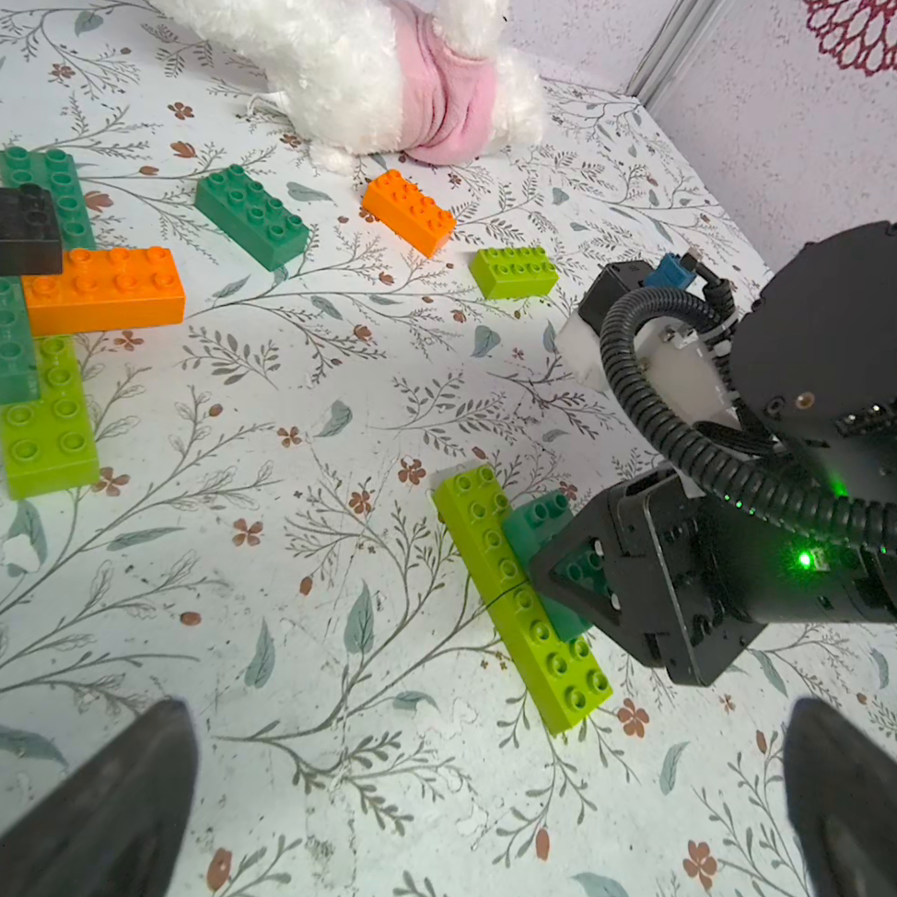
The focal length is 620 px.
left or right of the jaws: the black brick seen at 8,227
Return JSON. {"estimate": "left"}
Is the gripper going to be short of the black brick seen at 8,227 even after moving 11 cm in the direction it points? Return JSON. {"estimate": true}
